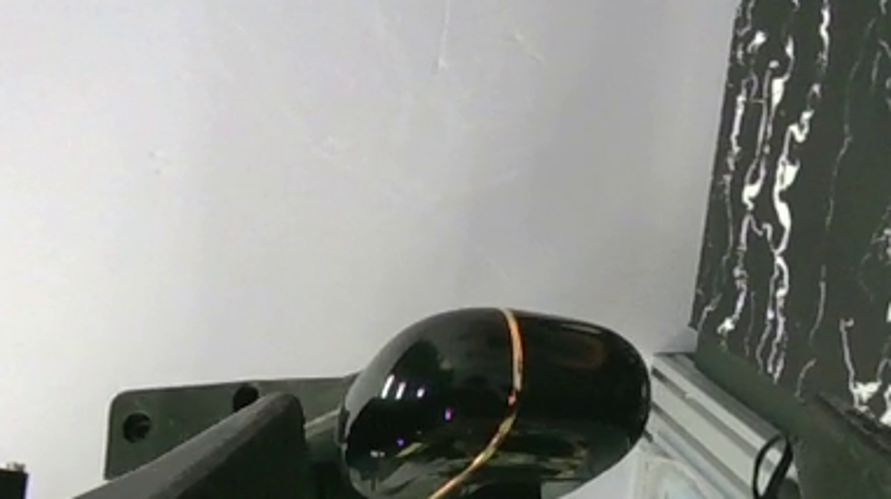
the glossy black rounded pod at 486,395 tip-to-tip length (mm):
49
